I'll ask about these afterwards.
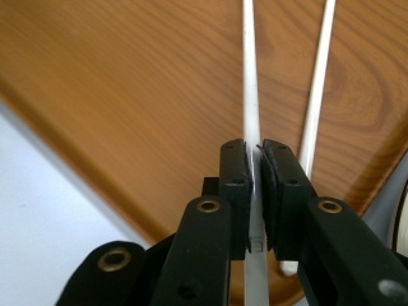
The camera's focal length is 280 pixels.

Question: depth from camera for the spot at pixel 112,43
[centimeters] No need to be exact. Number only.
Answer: 17

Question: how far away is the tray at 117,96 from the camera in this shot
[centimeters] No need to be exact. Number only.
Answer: 16

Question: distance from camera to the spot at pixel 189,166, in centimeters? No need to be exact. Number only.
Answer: 14

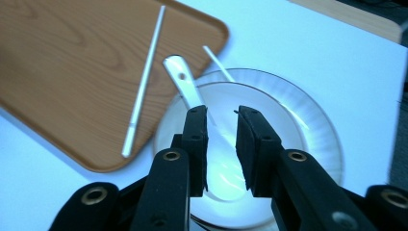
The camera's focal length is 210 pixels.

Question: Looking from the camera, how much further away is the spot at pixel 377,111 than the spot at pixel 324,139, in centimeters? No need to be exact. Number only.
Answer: 6

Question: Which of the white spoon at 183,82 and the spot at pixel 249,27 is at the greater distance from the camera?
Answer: spot at pixel 249,27

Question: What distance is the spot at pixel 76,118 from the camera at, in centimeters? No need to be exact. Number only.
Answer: 24

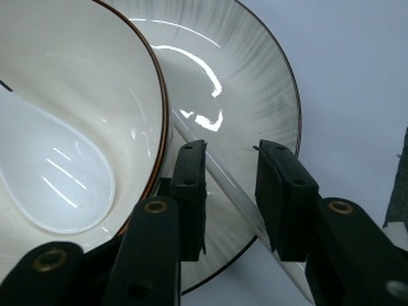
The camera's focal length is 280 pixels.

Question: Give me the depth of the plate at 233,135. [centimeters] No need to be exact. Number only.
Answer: 15

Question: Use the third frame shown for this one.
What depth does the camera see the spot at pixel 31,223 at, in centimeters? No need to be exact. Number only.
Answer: 13

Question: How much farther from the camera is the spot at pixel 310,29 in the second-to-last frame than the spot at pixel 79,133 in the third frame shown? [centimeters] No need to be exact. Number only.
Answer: 20

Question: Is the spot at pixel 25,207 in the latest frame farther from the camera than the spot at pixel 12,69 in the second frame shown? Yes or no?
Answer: No.

